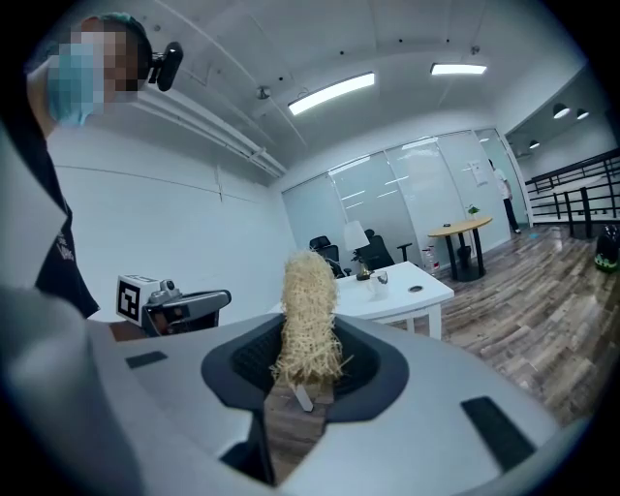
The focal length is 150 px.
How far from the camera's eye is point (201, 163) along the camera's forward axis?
1614 millimetres

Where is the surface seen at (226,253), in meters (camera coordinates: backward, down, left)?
(-1.673, 0.127, 1.027)

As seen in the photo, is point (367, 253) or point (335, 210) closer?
point (367, 253)

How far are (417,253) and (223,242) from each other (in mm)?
3023

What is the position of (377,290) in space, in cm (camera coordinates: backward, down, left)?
(-58.7, 20.6, -29.9)

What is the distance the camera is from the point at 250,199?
7.832 feet

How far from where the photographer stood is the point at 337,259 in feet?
7.460

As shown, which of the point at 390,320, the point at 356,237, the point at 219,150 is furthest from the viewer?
the point at 219,150

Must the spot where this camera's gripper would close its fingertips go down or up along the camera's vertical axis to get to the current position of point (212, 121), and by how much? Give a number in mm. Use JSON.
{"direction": "up", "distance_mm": 1527}

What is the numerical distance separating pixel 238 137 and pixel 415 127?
3.158m

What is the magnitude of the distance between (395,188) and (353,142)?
121.1 centimetres

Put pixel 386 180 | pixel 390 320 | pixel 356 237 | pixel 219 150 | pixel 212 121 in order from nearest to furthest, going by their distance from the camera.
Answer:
pixel 390 320
pixel 356 237
pixel 212 121
pixel 219 150
pixel 386 180

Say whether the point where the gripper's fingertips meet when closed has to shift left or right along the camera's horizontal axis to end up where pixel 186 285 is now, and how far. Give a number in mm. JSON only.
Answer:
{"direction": "left", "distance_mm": 1177}

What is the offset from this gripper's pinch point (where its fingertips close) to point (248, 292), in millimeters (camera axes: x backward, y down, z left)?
(-1677, 590, 784)

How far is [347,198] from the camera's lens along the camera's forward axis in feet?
8.523

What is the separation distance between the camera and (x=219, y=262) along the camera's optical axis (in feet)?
5.105

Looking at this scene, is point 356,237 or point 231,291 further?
point 231,291

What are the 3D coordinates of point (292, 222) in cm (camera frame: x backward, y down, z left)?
(-300.6, -43.3, 34.9)

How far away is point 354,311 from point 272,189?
3.111 metres

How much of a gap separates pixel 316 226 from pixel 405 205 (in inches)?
66.18

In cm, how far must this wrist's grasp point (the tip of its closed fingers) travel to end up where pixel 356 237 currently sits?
85.5

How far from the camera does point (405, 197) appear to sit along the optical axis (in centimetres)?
223.3

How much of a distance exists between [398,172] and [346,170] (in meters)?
0.967

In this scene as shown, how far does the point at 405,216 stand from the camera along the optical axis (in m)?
2.258

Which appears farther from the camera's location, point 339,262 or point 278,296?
point 339,262

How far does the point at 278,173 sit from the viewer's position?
290.2 centimetres

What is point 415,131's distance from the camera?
2.028 metres
